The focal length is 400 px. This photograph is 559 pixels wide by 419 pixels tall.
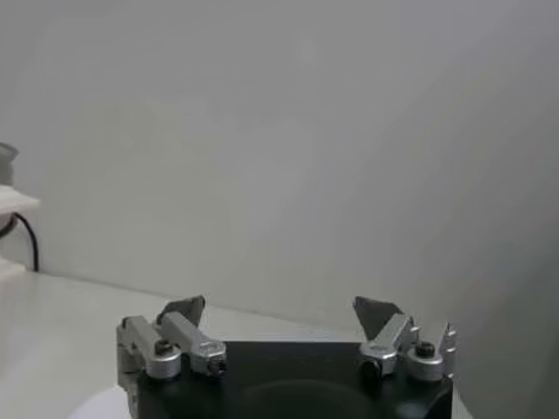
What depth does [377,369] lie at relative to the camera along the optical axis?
14.7 centimetres

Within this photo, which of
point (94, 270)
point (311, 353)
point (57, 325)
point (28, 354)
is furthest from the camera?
point (94, 270)

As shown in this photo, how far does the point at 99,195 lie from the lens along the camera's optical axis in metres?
0.599

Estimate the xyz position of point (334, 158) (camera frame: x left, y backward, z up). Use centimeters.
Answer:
(-7.8, -57.0, 7.3)

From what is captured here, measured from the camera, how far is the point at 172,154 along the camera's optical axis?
0.588 m

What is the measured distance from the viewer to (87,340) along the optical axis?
0.462 metres

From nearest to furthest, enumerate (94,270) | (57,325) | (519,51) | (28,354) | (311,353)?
(311,353) → (28,354) → (57,325) → (519,51) → (94,270)

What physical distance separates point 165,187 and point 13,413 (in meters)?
0.340

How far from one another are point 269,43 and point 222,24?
73mm

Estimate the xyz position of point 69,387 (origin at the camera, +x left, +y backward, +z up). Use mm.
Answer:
(210, -380, -177)

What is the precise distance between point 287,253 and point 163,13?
1.288ft

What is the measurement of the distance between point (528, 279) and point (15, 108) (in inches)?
32.24

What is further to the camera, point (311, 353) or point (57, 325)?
point (57, 325)

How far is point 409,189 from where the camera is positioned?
22.56 inches

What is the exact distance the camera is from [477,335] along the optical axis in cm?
60.9

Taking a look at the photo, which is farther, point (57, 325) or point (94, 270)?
point (94, 270)

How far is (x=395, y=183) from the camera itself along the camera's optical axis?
57.3 centimetres

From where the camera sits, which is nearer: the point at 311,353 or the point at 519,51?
the point at 311,353

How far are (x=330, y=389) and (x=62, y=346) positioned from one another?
414 millimetres

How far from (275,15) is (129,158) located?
11.71 inches

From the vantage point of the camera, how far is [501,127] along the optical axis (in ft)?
1.818

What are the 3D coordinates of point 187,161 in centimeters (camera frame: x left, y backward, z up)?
(13.9, -58.7, 7.1)

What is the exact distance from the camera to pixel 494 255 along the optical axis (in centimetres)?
58.7
